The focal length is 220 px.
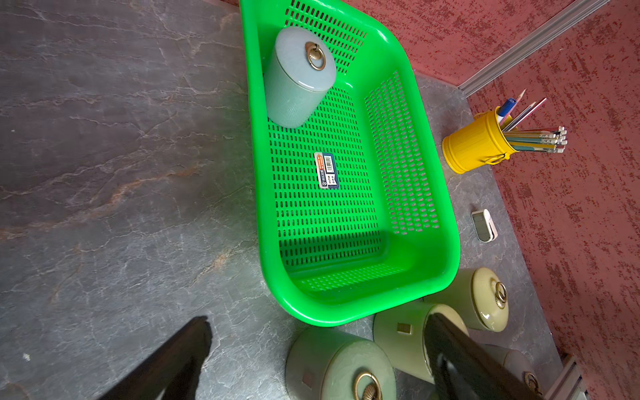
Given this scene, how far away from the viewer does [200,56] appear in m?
0.300

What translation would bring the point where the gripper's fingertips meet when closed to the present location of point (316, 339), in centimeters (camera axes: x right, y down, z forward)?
(-0.1, 8.7, 14.0)

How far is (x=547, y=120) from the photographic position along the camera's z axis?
579 mm

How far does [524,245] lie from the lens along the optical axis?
2.063 feet

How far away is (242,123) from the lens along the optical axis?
0.991ft

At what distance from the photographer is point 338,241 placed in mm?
319

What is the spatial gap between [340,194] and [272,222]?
178 mm

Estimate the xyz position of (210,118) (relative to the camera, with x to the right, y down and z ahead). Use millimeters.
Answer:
(-134, -95, 283)

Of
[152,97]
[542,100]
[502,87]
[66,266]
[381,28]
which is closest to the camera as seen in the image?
[66,266]

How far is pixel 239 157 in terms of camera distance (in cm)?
28.7

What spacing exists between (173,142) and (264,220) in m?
0.161

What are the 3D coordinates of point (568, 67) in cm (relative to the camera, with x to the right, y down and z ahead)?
(61.0, -29.9, 54.2)

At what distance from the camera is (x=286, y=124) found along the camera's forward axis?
319mm

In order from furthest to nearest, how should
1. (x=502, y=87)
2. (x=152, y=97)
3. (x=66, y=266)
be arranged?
(x=502, y=87)
(x=152, y=97)
(x=66, y=266)

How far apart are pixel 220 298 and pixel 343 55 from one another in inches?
15.01

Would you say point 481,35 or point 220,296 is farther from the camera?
point 481,35

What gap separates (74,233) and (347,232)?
29.0cm

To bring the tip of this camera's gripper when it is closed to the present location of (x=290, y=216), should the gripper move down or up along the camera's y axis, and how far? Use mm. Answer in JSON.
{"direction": "up", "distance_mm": 28}

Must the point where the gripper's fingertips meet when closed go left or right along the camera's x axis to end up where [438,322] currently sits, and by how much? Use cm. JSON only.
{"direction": "right", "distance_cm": 4.8}

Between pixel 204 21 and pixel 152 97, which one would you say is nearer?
pixel 152 97

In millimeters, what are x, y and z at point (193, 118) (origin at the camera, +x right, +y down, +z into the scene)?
(-150, -91, 272)

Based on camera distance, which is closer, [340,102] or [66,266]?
[66,266]

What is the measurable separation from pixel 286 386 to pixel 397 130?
35.4cm

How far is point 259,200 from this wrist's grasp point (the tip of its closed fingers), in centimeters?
10.9

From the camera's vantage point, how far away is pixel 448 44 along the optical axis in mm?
556

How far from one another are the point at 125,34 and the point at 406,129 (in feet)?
1.252

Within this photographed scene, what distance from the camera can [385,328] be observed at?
0.293 meters
